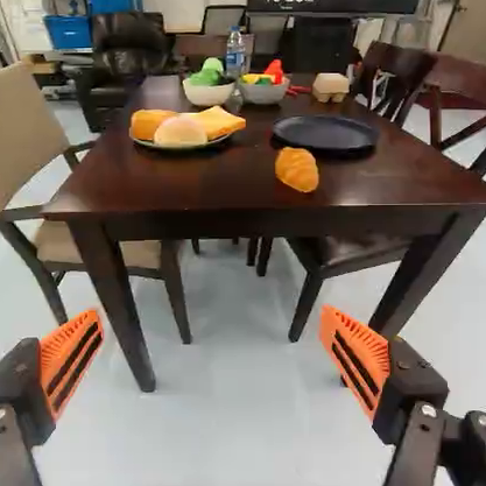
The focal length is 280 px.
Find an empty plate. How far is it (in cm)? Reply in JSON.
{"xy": [329, 134], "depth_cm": 69.7}
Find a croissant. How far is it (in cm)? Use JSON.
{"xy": [297, 169], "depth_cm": 47.0}
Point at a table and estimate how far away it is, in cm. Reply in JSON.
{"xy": [148, 191], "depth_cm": 47.1}
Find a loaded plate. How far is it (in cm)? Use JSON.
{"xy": [175, 148], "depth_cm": 59.7}
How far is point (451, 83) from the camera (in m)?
0.793
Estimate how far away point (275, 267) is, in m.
1.366
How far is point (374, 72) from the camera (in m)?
1.113
